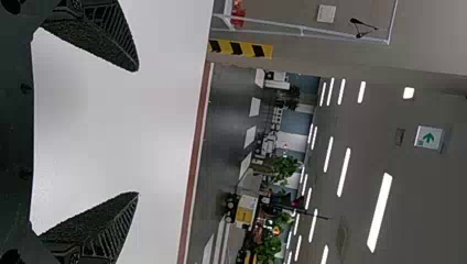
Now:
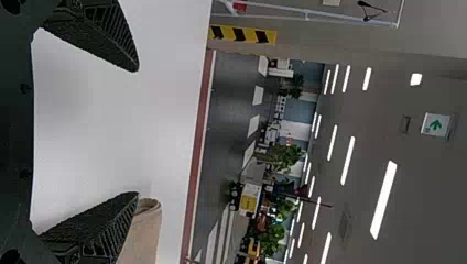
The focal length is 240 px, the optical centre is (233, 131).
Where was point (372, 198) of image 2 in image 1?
[369, 211]
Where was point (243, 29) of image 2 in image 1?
[240, 43]
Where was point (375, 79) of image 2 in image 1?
[369, 93]
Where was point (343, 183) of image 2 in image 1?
[339, 195]
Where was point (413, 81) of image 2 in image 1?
[406, 95]
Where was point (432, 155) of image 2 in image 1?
[426, 168]
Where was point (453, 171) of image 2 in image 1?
[447, 183]
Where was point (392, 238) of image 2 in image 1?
[389, 251]
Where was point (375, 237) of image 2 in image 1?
[372, 250]
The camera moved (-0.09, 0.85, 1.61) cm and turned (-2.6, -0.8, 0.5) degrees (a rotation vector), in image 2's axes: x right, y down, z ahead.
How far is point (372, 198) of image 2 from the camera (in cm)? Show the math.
Match in image 1: (369, 211)
Lens distortion: small
With the camera's turn undone = (369, 211) rotated by (2.6, 0.8, -0.5) degrees = (372, 198)
Disparity in x = 372 - 372 = 0 px, too small to triangulate
Estimated depth ~ 412.1 cm
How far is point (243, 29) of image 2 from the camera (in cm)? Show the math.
Match in image 1: (240, 43)
Lens distortion: small
With the camera's turn undone = (240, 43) rotated by (2.6, 0.8, -0.5) degrees = (243, 30)
Disparity in y = 30 - 29 = 1 px, too small to triangulate
Estimated depth ~ 192.4 cm
